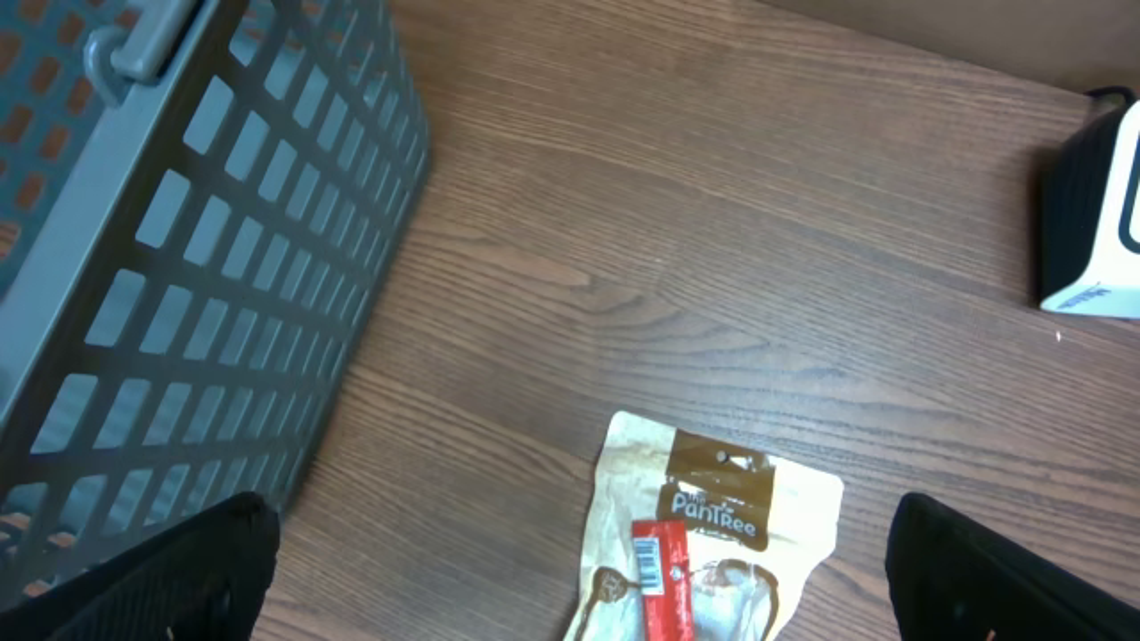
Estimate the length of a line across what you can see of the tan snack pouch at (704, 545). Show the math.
True span ≈ 14.6 cm
Edge pixels: (586, 524), (813, 566)
Apparent span = sqrt((813 - 586)^2 + (566 - 524)^2) = 231 px
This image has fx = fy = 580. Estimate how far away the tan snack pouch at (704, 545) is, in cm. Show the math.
Distance = focal length * true span / apparent span = 580 * 14.6 / 231 = 36.7 cm
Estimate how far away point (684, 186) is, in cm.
42.6
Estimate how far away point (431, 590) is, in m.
0.388
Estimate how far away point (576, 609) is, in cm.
37.8
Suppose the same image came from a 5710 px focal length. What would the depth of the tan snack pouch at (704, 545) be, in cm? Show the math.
Distance = focal length * true span / apparent span = 5710 * 14.6 / 231 = 360.9 cm
